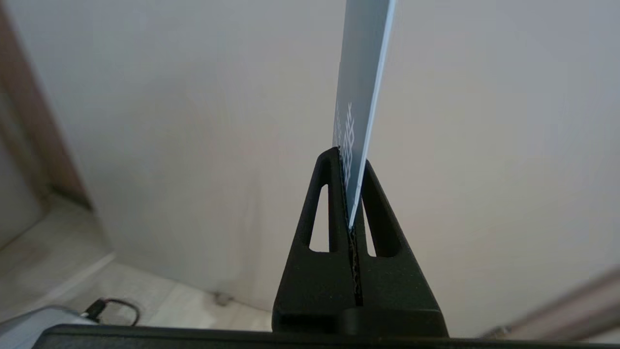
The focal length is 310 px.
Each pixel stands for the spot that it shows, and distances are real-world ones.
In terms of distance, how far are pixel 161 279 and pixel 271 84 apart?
0.72m

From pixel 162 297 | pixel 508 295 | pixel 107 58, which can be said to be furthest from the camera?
pixel 162 297

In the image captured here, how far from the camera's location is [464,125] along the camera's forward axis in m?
0.36

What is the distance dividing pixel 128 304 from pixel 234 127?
64.6 centimetres

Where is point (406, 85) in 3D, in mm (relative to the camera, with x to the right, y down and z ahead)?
(105, -98, 344)

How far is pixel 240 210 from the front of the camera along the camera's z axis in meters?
0.58

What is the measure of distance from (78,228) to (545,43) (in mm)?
1123

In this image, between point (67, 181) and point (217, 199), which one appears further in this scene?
point (67, 181)

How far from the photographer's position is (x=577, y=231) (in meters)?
0.41

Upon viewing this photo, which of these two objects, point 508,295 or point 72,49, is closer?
point 72,49

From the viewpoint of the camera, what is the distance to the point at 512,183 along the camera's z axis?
0.39 metres

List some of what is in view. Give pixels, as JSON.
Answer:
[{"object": "dark cable", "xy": [96, 309]}, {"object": "sign", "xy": [361, 97]}]

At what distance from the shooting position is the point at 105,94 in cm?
47.0

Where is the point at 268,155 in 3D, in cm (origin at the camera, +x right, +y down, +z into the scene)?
(-6.4, -2.9, 46.7)

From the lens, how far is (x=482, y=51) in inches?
11.87

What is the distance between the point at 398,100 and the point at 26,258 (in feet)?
3.40

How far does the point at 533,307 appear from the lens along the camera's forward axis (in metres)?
0.55

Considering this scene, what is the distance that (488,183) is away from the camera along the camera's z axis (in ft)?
1.31
